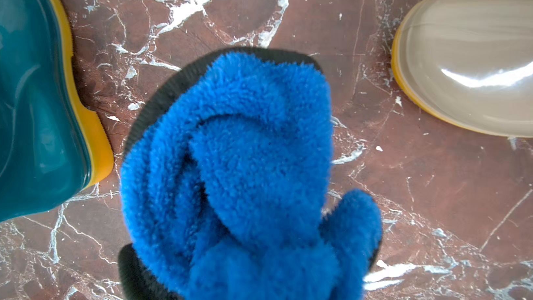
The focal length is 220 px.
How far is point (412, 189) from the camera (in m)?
0.193
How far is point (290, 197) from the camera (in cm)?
6.2
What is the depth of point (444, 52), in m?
0.144
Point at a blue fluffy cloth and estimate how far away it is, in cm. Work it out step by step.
Position in the image: (226, 170)
Endpoints: (140, 259), (328, 183)
Apparent span = sqrt((328 - 140)**2 + (259 - 183)**2) = 203 px
Actual span ~ 6.2 cm
Depth = focal length * actual span / apparent span = 220 * 6.2 / 203 = 6.7 cm
